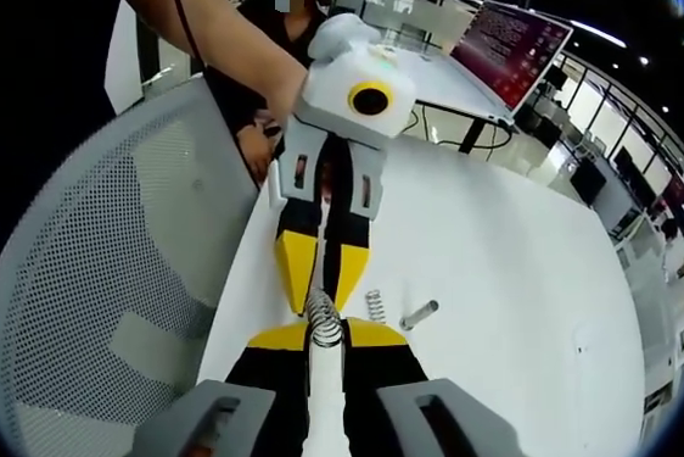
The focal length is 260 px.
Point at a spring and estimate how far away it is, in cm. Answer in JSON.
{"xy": [334, 336], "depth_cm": 11.5}
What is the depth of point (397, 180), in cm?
42.3
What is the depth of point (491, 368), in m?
0.22
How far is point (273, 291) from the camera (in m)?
0.26
